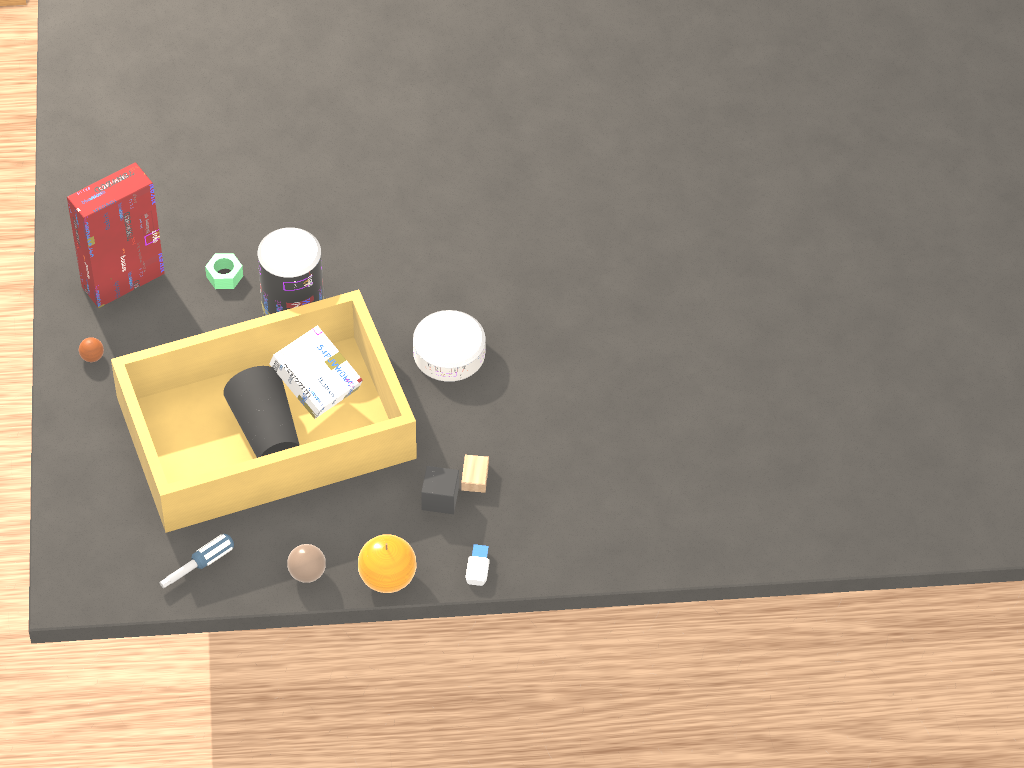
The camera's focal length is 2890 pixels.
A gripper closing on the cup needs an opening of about 6 centimetres.
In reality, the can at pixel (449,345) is 8 centimetres wide.
